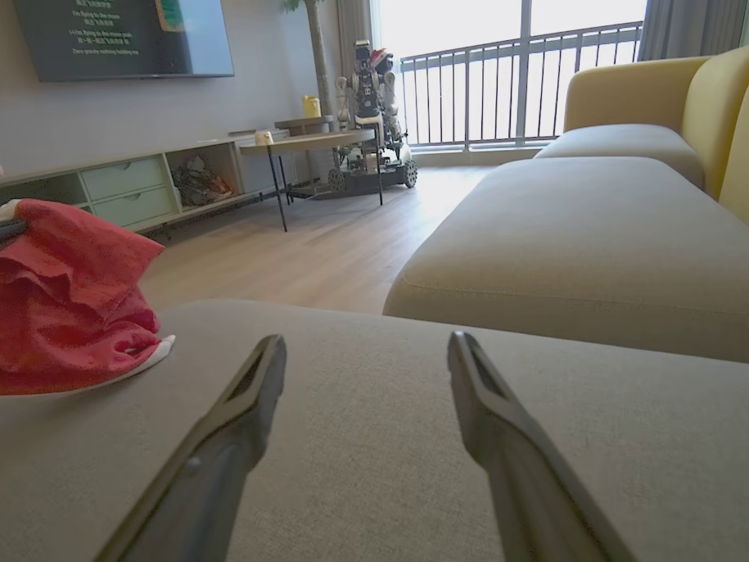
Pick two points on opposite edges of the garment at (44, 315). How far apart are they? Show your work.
Real size ≈ 16.8 cm
Opposite edges: (31, 198), (53, 392)
Size in pixels = √((53 − 31)² + (392 − 198)²) = 195 px
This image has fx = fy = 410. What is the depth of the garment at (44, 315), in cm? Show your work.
Distance from the camera = focal length × real size / size in pixels = 410 × 16.8 / 195 = 35.3 cm
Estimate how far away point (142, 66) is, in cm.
204.9
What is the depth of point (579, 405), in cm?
26.8
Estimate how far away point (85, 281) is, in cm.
35.8
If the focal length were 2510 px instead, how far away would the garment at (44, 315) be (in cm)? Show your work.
Distance from the camera = focal length × real size / size in pixels = 2510 × 16.8 / 195 = 216.2 cm
